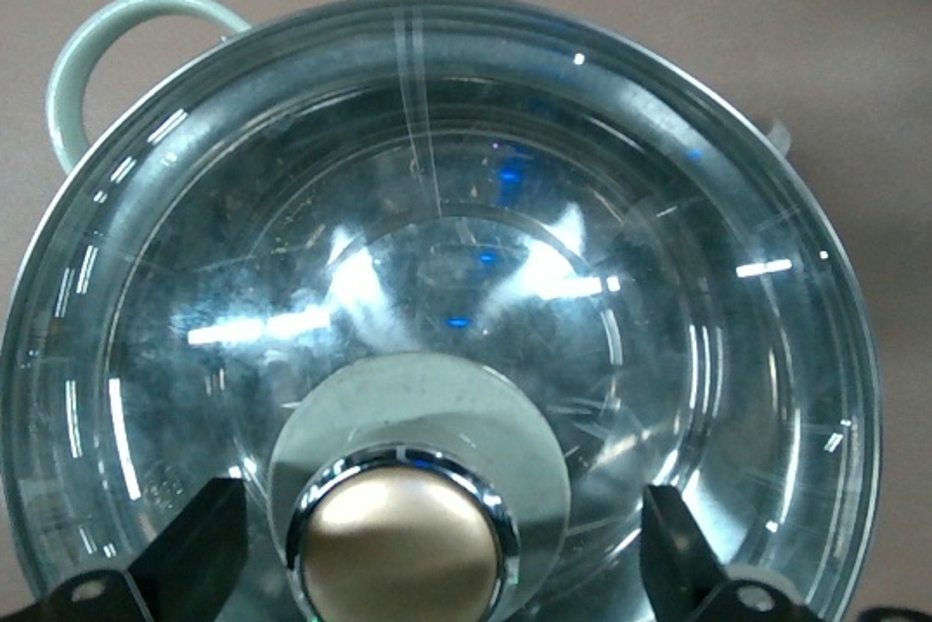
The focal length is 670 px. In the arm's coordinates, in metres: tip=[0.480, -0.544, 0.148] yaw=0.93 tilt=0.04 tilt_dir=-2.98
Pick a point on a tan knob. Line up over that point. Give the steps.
Tan knob: pixel (397, 548)
Going straight down, the gripper lands at: (444, 519)
Offset right in the picture ≈ -0.005 m
Offset up in the picture ≈ 0.011 m, after correcting for the viewing angle (in raw pixels, the point is below the landing spot)
Picture right, in the arm's axes = (cos(yaw), sin(yaw)) = (cos(0.93), sin(0.93)) = (0.598, 0.802)
Picture up, in the arm's axes = (-sin(yaw), cos(yaw)) = (-0.802, 0.598)
Move = offset right × picture right + offset up × picture up = -0.005 × (0.598, 0.802) + 0.011 × (-0.802, 0.598) = (-0.012, 0.003) m
New position = tip + move = (0.480, -0.544) + (-0.012, 0.003) = (0.468, -0.541) m
Length of the move = √((-0.012)² + 0.003²) = 0.012 m
Lined up before the move (within 0.02 m)? 0.012 < 0.02, so yes
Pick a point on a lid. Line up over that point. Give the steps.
Lid: pixel (449, 276)
Going straight down, the gripper lands at: (444, 519)
Offset right in the picture ≈ -0.001 m
Offset up in the picture ≈ 0.057 m
Picture right, in the arm's axes = (cos(yaw), sin(yaw)) = (cos(0.93), sin(0.93)) = (0.598, 0.802)
Picture up, in the arm's axes = (-sin(yaw), cos(yaw)) = (-0.802, 0.598)
Move = offset right × picture right + offset up × picture up = -0.001 × (0.598, 0.802) + 0.057 × (-0.802, 0.598) = (-0.046, 0.033) m
New position = tip + move = (0.480, -0.544) + (-0.046, 0.033) = (0.434, -0.511) m
Length of the move = √((-0.046)² + 0.033²) = 0.057 m
Lined up before the move (within 0.02 m)? 0.057 ≥ 0.02, so no
